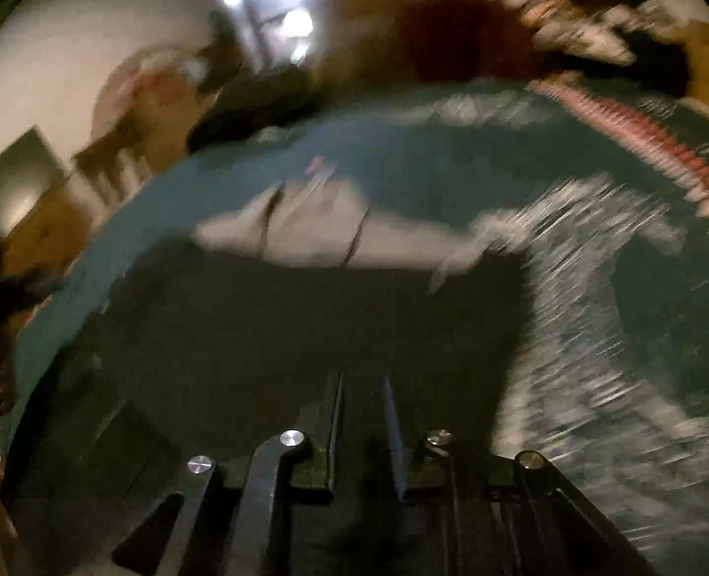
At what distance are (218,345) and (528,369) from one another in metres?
0.197

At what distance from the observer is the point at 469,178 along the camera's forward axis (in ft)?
0.872

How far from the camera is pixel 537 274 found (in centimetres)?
16.5

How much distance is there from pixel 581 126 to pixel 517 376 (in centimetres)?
42.7

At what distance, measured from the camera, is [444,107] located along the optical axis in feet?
1.733

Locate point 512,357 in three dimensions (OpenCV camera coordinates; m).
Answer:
(0.080, 0.034, 0.136)

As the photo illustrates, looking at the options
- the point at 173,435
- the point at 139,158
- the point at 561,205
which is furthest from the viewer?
the point at 139,158

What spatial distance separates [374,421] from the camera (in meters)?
0.136

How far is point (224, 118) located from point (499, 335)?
921 mm

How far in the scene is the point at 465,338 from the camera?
151mm

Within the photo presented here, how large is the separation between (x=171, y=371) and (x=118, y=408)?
66 millimetres

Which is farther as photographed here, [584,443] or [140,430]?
[140,430]

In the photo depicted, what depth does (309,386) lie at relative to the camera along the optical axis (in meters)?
0.159

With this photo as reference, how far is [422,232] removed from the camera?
8.85 inches

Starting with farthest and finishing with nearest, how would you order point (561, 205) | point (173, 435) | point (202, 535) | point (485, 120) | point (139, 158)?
point (139, 158) > point (485, 120) > point (561, 205) > point (173, 435) > point (202, 535)

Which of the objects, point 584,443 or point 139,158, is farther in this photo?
point 139,158

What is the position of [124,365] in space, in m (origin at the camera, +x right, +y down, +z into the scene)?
(-0.209, 0.066, 0.209)

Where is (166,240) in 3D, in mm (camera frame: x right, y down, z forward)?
(-267, -71, 368)

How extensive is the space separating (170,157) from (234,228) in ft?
4.761

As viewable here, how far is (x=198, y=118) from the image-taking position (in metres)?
1.351

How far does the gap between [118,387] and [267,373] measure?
15.6cm

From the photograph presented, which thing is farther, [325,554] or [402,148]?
[402,148]

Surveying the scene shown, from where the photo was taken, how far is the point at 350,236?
0.815 ft
